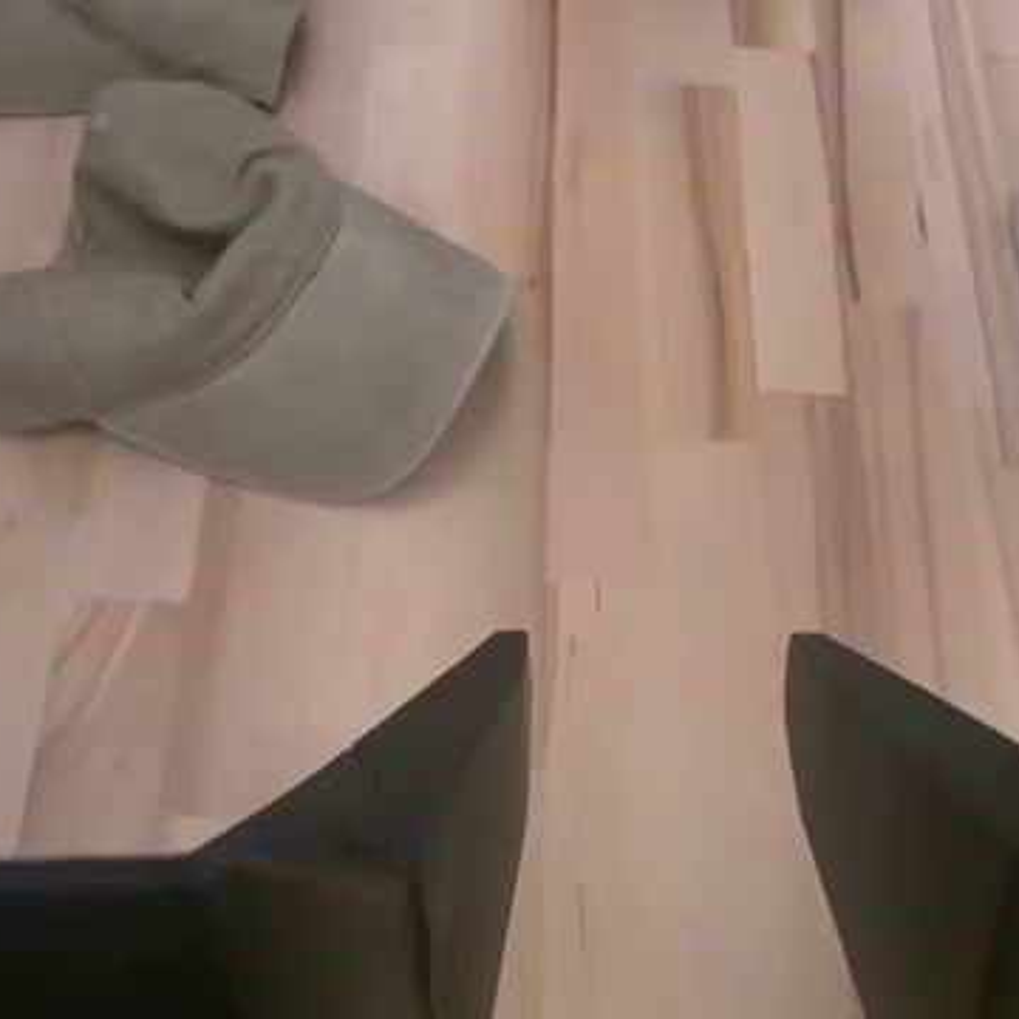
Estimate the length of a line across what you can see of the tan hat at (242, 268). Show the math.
Physical size ≈ 13.7 cm
Endpoints: (128, 439), (316, 159)
Size in pixels = sqrt((316 - 128)^2 + (439 - 159)^2) = 337 px
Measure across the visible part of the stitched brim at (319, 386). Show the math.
Physical size ≈ 13.4 cm
Endpoints: (224, 476), (466, 249)
Size in pixels = sqrt((466 - 224)^2 + (476 - 249)^2) = 332 px
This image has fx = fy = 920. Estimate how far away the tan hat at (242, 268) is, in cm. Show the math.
Distance from the camera = focal length * physical size / size in pixels = 920 * 13.7 / 337 = 37.4 cm
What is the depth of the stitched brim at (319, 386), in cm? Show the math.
Distance from the camera = focal length * physical size / size in pixels = 920 * 13.4 / 332 = 37.1 cm
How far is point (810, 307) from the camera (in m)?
0.432
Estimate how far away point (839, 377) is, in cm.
42.0
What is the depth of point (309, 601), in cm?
36.1
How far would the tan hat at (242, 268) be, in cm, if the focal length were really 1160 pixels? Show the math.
Distance from the camera = focal length * physical size / size in pixels = 1160 * 13.7 / 337 = 47.2 cm
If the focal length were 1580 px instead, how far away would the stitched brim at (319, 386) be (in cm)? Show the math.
Distance from the camera = focal length * physical size / size in pixels = 1580 * 13.4 / 332 = 63.8 cm
